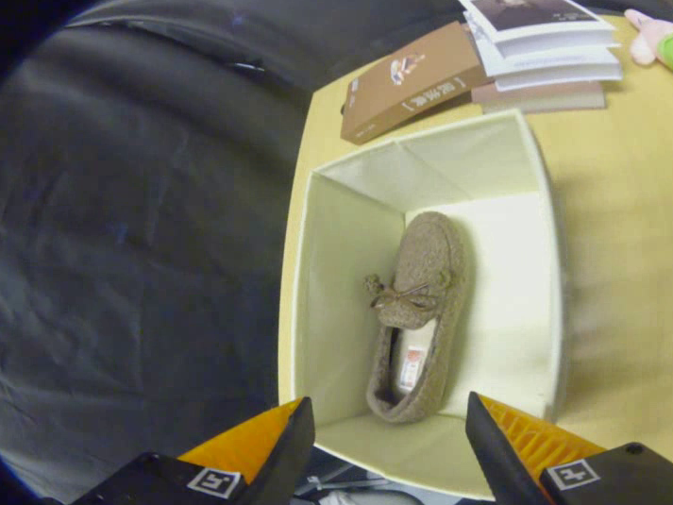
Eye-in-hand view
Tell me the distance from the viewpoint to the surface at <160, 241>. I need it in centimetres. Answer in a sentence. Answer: From the lens, the surface at <160, 241> is about 57.8 centimetres away.
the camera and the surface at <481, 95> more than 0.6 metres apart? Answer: Nope.
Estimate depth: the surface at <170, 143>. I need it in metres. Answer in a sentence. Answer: The estimated depth of the surface at <170, 143> from the camera is 0.593 metres.
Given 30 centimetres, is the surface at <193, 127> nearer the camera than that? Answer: Nope.
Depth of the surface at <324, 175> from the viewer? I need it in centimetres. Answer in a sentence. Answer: The range from the camera to the surface at <324, 175> is 29.9 centimetres.
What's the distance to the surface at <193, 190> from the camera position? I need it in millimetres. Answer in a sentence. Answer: The surface at <193, 190> sits 635 millimetres from the camera.
